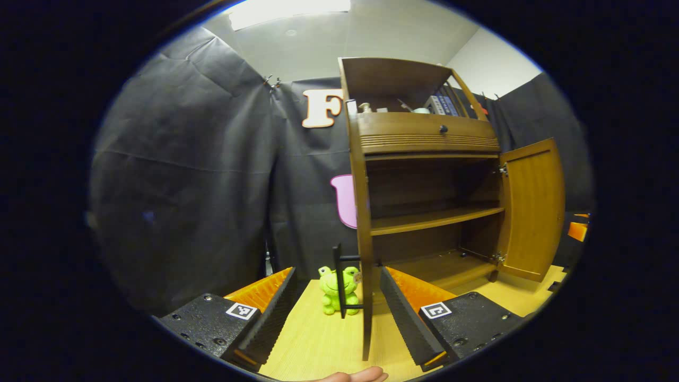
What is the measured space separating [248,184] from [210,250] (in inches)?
10.93

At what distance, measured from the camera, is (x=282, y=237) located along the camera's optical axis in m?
0.690

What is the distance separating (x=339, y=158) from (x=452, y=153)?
518mm

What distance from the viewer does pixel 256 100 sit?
24.52 inches

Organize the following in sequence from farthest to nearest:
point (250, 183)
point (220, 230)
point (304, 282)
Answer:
1. point (304, 282)
2. point (250, 183)
3. point (220, 230)

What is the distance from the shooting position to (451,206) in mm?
704

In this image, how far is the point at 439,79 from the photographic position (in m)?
0.565

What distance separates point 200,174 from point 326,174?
551 millimetres

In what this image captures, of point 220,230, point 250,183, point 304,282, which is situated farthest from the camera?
point 304,282

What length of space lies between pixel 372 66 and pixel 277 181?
0.756 m

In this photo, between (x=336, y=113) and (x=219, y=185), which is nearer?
(x=219, y=185)

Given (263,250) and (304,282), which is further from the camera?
(304,282)

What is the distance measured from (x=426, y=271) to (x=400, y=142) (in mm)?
588

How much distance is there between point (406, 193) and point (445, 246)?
40.1 centimetres

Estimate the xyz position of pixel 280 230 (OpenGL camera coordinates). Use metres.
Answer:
(-0.254, -0.183, -0.689)

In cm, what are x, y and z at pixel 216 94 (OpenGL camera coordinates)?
(-43.2, 39.6, -37.8)

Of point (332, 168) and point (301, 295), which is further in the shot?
point (332, 168)

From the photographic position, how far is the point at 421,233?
72.8 cm

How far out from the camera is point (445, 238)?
71.5 cm

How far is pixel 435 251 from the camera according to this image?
0.717 metres

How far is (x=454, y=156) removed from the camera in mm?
402

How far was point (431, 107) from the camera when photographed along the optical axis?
666 millimetres

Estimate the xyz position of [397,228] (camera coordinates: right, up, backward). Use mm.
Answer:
(142, -98, -390)
